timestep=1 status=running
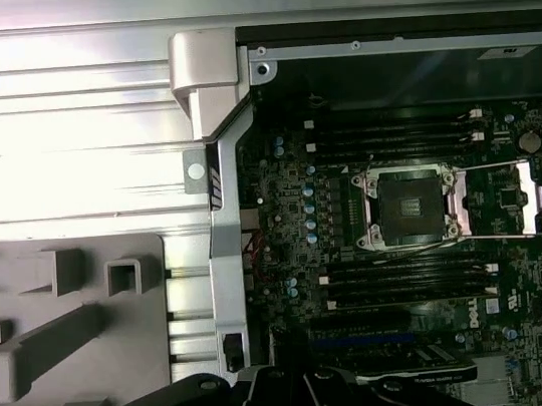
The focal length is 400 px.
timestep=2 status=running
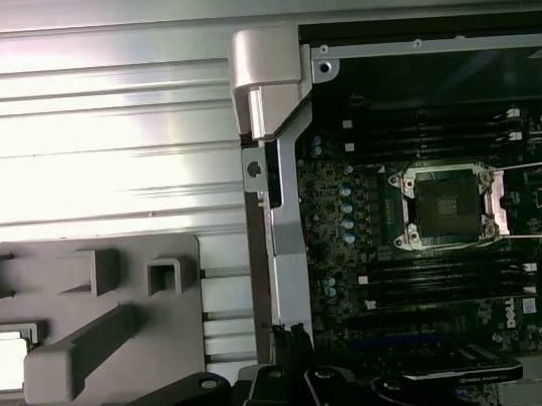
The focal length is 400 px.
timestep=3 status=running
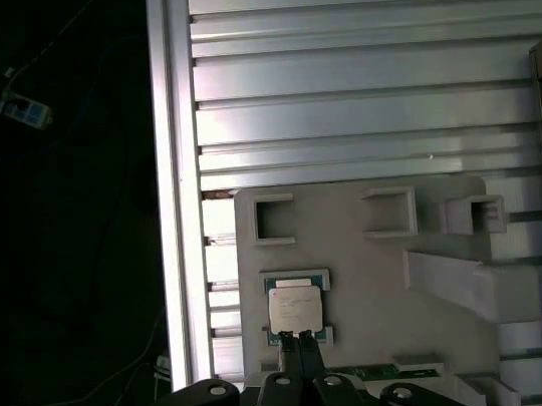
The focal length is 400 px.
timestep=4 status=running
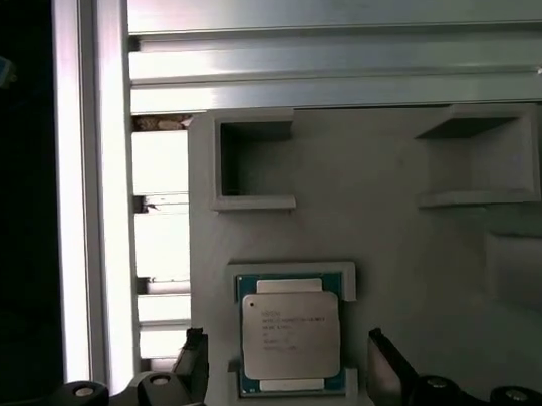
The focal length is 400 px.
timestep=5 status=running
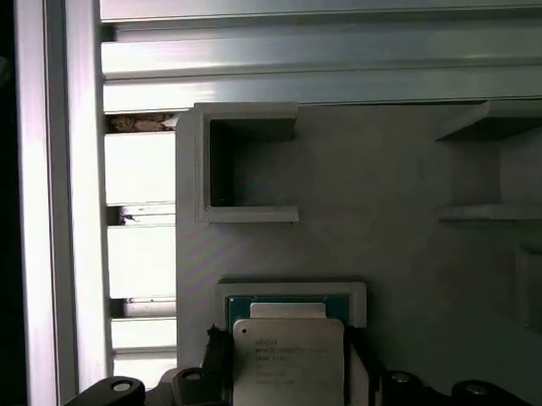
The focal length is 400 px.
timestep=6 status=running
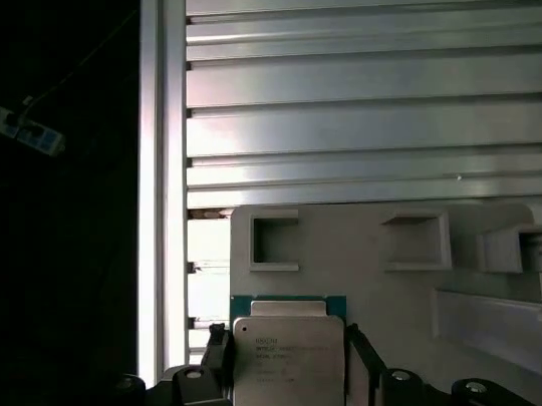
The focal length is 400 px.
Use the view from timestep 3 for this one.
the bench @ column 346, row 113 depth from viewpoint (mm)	353
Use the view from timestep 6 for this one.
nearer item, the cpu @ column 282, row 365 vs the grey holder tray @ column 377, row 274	cpu
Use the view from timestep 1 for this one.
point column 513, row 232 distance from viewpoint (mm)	363
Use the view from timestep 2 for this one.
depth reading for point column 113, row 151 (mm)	371
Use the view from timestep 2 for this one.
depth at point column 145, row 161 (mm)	371
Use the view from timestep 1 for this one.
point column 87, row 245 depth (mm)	363
